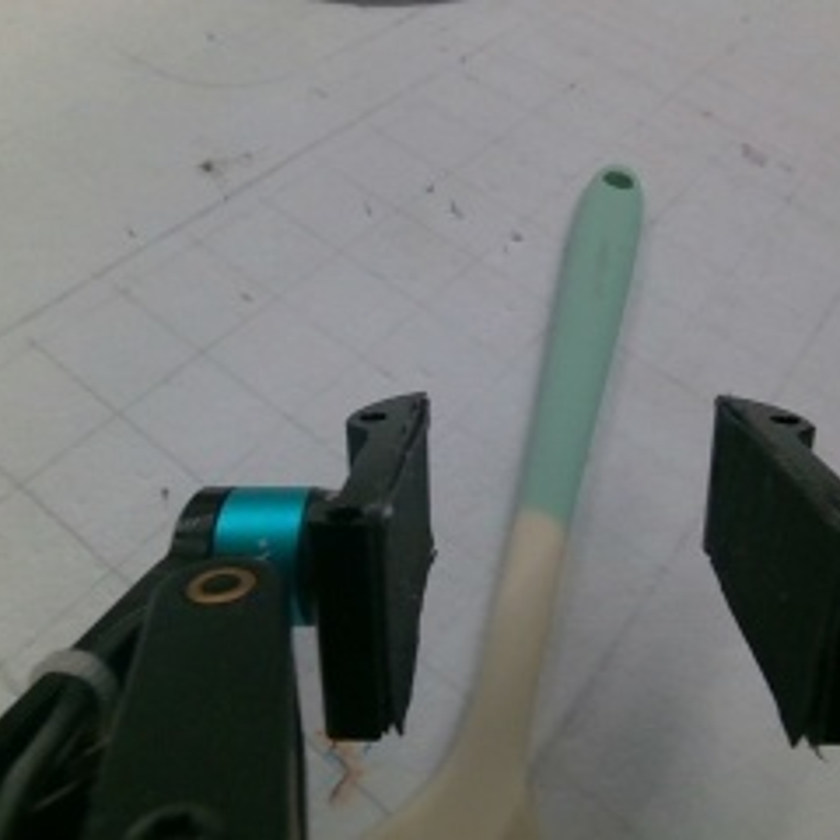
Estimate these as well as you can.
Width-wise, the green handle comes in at 1.3 centimetres.
